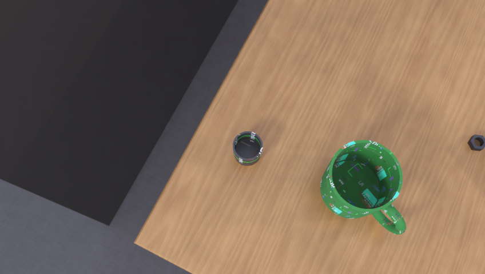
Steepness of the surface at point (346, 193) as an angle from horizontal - 0 deg
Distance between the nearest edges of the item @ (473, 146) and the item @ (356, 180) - 11.1 cm
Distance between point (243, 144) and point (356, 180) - 12.9 cm
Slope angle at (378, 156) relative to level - 88 deg
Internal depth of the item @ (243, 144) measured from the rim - 2.4 cm
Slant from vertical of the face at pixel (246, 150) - 90 deg
